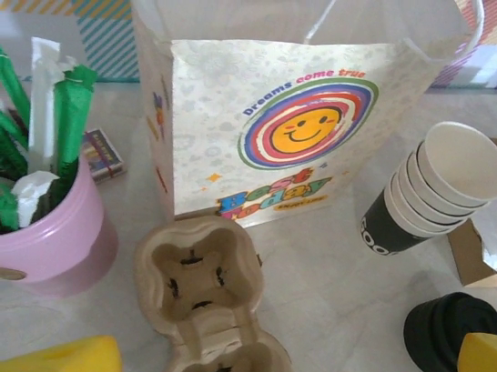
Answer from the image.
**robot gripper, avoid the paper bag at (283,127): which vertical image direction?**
down

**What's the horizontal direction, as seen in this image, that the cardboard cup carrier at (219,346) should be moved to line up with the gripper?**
right

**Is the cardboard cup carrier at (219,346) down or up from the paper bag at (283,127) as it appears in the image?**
down

